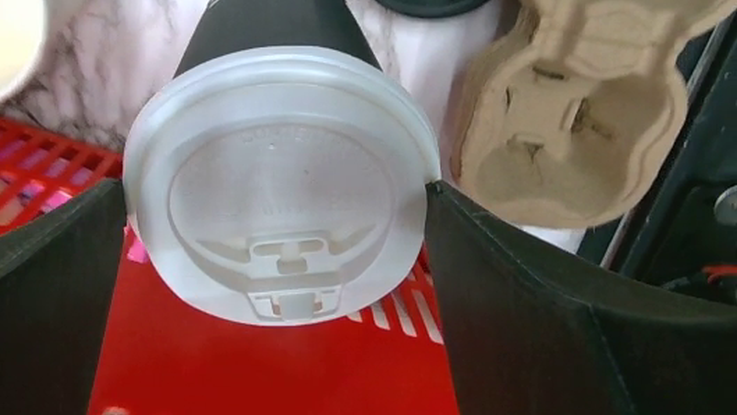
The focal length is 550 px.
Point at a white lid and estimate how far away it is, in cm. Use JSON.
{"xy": [282, 165], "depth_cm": 13.2}
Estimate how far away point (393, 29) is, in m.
0.313
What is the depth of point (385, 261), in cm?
14.9
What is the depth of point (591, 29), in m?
0.248
